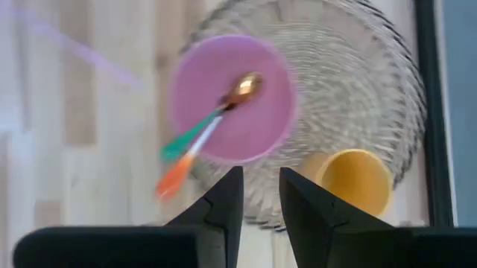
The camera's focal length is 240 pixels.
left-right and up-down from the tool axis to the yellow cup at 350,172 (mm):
right: 123, then down: 89
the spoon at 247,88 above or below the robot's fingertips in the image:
above
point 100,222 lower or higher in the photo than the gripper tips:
lower
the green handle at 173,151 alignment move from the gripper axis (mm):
left: 85, then down: 58
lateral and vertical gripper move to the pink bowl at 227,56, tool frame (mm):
left: 26, then up: 41
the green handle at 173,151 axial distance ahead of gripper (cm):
15.1
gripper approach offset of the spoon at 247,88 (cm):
22.9
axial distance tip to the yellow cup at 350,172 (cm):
16.0
